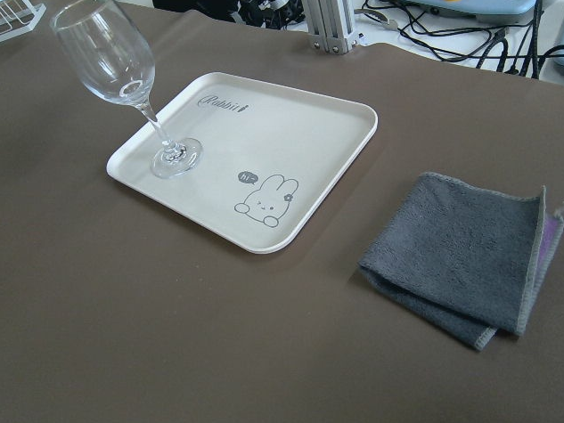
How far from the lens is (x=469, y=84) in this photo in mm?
461

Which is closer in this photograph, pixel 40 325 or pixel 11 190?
pixel 40 325

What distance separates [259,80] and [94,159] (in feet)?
0.847

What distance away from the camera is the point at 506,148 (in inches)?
15.48

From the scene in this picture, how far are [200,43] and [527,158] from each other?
0.551m

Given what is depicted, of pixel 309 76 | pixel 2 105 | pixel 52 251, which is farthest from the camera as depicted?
pixel 2 105

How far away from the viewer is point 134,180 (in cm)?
52.2

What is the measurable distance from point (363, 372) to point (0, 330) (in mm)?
378

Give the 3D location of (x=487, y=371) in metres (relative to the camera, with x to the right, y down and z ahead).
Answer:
(0.142, 0.111, 0.283)

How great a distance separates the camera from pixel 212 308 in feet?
1.234

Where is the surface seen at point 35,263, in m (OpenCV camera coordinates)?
(-0.288, 0.060, 0.482)

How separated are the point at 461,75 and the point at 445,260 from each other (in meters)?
0.254

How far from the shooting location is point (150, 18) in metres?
0.849

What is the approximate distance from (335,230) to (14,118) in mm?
658

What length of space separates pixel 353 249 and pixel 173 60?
50.7 cm

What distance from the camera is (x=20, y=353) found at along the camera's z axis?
406 millimetres

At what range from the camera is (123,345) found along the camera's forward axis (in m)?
0.378

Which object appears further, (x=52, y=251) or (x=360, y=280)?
(x=52, y=251)

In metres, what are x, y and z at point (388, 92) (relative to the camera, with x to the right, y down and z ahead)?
(0.128, -0.143, 0.491)

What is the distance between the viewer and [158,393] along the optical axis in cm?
34.1

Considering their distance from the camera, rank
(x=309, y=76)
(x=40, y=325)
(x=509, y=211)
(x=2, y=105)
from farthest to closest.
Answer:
(x=2, y=105), (x=309, y=76), (x=40, y=325), (x=509, y=211)

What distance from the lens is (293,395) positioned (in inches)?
12.19

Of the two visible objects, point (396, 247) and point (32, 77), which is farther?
point (32, 77)
